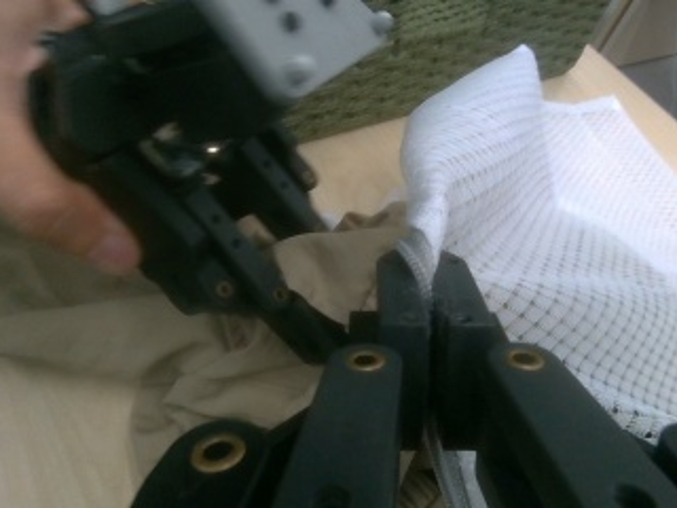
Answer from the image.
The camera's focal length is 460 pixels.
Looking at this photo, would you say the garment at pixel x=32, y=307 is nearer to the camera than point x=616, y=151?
Yes
